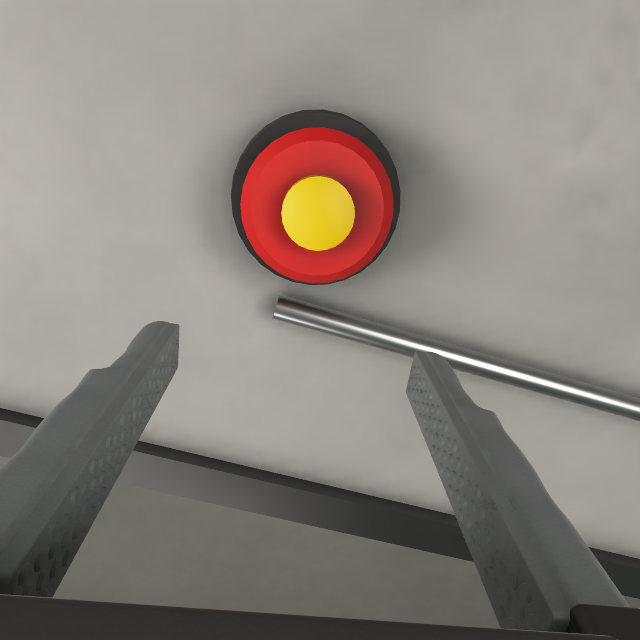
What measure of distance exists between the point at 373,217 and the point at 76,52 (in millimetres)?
184

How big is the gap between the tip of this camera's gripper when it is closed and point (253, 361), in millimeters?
164

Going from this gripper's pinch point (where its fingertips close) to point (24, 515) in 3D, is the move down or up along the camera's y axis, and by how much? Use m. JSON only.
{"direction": "down", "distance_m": 0.018}

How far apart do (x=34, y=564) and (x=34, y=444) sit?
0.087ft

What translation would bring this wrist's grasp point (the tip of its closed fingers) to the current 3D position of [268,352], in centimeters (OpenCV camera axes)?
(-2.7, 0.8, 15.7)

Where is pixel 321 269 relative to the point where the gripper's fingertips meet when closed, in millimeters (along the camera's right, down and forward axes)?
(9, -41, 88)

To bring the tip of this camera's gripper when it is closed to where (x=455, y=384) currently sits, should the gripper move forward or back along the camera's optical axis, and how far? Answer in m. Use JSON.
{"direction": "back", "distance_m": 0.021}

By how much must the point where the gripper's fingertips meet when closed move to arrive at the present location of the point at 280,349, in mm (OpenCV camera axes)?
(-19, 6, 157)

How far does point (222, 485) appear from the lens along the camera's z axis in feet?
1.141

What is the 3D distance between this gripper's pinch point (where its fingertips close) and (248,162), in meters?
0.142

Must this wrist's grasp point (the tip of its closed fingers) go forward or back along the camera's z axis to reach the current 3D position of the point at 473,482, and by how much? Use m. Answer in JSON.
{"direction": "back", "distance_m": 0.059}

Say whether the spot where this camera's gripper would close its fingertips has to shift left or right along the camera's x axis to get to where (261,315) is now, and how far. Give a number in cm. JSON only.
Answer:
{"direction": "left", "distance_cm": 3.0}

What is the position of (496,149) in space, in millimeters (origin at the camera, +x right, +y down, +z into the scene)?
(104, -100, 282)

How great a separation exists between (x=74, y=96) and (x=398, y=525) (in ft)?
1.170

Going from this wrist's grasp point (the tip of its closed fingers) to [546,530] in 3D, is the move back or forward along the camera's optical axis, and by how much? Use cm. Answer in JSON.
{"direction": "back", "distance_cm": 7.7}

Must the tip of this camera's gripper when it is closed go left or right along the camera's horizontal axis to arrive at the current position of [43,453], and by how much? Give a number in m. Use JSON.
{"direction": "left", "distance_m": 0.045}

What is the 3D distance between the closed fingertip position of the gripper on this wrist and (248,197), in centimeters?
11.1

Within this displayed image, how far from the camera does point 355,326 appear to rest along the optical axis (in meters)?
0.304

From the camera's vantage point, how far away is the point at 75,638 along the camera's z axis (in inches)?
2.01

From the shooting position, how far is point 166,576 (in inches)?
55.17
